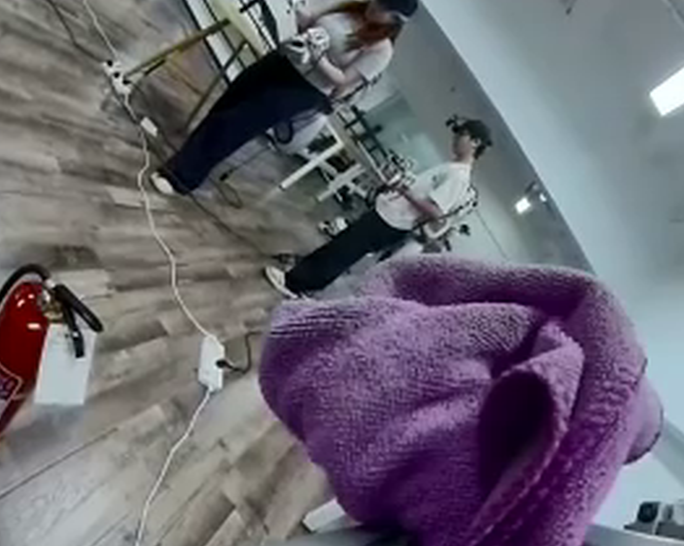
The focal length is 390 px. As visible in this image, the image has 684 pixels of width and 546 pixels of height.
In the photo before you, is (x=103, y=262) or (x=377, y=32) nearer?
(x=103, y=262)

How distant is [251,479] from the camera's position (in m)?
1.290

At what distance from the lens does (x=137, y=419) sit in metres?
1.085

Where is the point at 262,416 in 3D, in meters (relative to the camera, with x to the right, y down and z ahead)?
(-0.335, 0.561, 1.565)

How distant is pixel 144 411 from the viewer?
112.6 centimetres

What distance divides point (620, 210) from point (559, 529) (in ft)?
13.585

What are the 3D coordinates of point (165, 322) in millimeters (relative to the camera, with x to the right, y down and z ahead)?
(-642, 166, 1457)

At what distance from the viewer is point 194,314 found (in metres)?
1.624

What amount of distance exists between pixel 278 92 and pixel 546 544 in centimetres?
204.4

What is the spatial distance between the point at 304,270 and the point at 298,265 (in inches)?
2.04

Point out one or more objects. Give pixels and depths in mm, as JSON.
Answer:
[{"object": "cloth", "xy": [463, 401], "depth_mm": 86}]

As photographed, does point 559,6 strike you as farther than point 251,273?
Yes

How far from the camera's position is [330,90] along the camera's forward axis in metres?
1.909

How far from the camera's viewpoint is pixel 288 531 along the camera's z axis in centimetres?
123.5

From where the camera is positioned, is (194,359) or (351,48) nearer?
(194,359)

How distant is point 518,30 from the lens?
343.2 centimetres

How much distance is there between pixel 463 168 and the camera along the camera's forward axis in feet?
7.574

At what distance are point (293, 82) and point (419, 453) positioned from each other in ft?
6.618
